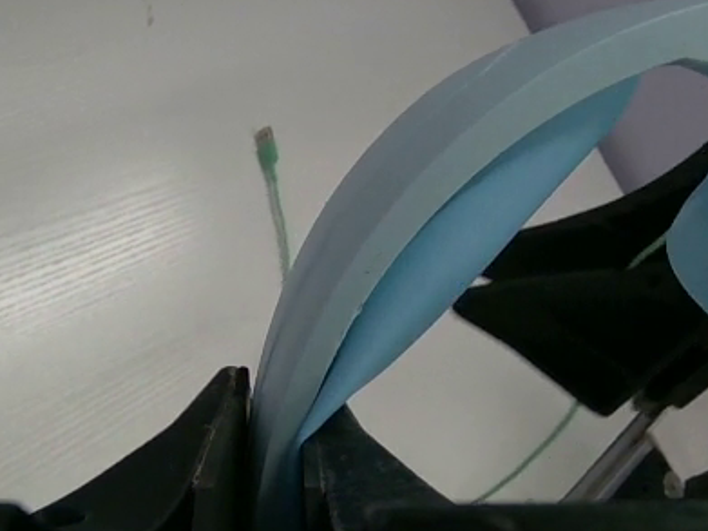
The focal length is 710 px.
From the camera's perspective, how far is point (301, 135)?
0.586 metres

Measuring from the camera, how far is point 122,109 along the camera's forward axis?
1.638 ft

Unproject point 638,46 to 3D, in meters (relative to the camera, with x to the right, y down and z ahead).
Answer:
(0.042, -0.032, 0.109)

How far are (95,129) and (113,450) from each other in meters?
0.219

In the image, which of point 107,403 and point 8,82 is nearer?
point 107,403

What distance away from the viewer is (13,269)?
1.375 feet

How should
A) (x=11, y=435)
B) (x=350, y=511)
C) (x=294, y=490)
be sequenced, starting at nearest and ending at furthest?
(x=350, y=511), (x=294, y=490), (x=11, y=435)

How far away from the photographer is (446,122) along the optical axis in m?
0.111

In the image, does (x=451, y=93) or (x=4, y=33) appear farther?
(x=4, y=33)

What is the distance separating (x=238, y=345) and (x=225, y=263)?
0.197ft

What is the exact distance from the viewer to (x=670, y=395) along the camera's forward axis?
297 mm

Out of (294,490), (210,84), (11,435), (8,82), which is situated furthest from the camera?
(210,84)

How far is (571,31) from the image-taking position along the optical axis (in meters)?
0.117

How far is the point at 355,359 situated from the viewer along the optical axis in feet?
0.361

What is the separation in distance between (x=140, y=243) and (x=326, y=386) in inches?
15.46

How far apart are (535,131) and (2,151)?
16.37 inches

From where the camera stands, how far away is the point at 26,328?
16.19 inches

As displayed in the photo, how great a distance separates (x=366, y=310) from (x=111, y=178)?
40.9 cm

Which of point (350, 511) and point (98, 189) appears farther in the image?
point (98, 189)

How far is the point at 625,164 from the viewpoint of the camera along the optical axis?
32.54 inches

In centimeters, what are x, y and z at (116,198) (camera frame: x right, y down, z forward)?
(-16.2, -4.5, 47.4)

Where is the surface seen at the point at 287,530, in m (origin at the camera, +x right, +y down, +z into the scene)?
(-0.011, 0.042, 0.109)

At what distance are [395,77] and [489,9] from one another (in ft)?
0.642
